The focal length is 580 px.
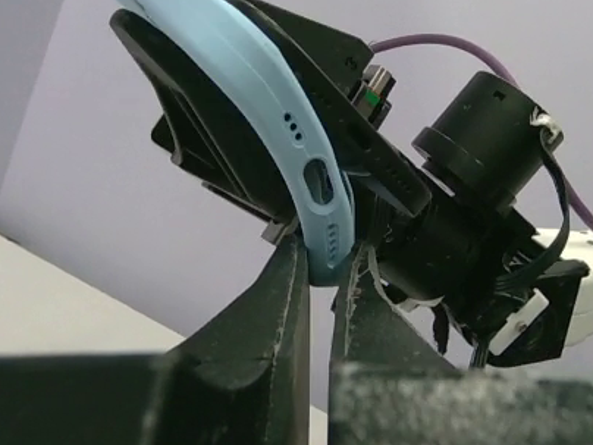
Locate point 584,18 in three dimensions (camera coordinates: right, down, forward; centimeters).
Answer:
(36.8, -26.1, 69.1)

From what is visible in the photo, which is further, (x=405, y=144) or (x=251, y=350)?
(x=405, y=144)

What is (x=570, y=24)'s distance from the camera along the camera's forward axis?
2.284ft

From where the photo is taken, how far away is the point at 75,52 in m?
0.855

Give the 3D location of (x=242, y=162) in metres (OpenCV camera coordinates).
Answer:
(-0.018, -0.021, 0.199)

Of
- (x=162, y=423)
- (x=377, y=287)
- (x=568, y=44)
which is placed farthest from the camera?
(x=568, y=44)

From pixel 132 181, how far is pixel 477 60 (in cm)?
51.9

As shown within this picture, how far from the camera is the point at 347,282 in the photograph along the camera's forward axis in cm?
11.2

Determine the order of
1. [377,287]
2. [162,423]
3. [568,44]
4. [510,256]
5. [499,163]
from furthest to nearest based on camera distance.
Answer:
[568,44], [510,256], [499,163], [377,287], [162,423]

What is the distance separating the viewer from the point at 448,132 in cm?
29.4

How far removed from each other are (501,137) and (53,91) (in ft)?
2.515

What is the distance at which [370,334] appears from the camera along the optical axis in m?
0.087

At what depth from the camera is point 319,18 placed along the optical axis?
76.0cm

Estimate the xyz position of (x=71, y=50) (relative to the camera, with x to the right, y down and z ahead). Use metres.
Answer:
(-0.328, -0.252, 0.857)

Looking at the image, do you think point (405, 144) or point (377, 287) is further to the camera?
point (405, 144)

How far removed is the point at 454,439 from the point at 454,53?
0.759m

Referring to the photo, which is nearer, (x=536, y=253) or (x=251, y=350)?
(x=251, y=350)

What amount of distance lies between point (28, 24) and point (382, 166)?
753 millimetres

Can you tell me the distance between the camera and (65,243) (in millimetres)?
916

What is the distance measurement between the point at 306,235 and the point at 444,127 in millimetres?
187

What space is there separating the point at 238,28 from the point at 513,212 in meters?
0.227

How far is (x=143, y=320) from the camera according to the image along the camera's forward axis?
78.5 centimetres

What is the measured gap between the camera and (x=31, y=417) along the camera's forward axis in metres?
0.034
